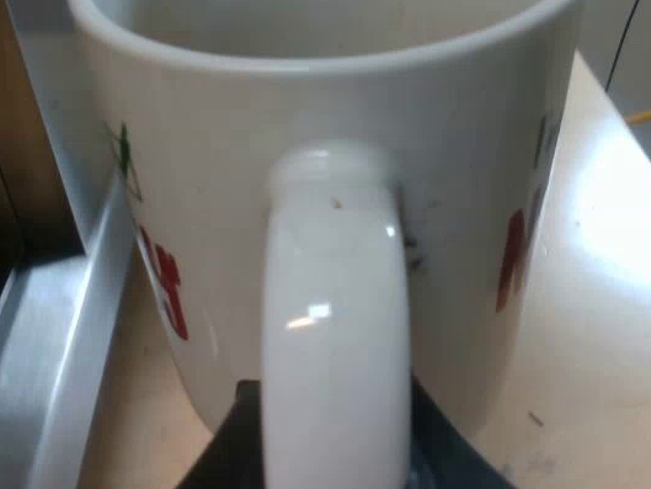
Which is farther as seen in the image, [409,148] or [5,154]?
[5,154]

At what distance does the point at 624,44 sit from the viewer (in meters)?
1.092

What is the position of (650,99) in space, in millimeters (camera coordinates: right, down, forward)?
(495, -221, 1166)

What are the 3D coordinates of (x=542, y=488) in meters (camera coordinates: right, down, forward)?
(0.074, 0.083, 0.256)

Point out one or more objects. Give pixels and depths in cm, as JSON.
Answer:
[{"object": "espresso machine", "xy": [37, 359], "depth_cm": 23.2}, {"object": "handle", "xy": [334, 346], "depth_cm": 8.4}, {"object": "mug", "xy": [334, 137], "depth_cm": 10.5}, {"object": "desk", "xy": [618, 322], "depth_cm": 31.6}]

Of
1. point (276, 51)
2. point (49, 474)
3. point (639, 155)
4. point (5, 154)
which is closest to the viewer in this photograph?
point (276, 51)

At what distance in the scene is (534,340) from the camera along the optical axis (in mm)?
308

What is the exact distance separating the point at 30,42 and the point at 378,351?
7.33 inches

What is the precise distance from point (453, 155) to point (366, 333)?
1.62 inches

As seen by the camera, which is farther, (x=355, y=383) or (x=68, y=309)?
(x=68, y=309)

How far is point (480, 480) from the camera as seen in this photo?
76 mm

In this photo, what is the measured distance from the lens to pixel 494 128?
0.386 feet

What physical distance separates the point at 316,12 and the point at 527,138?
6.4 cm

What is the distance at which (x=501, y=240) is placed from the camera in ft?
0.451

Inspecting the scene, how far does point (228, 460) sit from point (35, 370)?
0.166 m

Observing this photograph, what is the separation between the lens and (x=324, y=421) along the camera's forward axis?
0.081 metres

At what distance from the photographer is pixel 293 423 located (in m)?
0.082

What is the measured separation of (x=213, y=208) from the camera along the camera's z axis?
0.116m
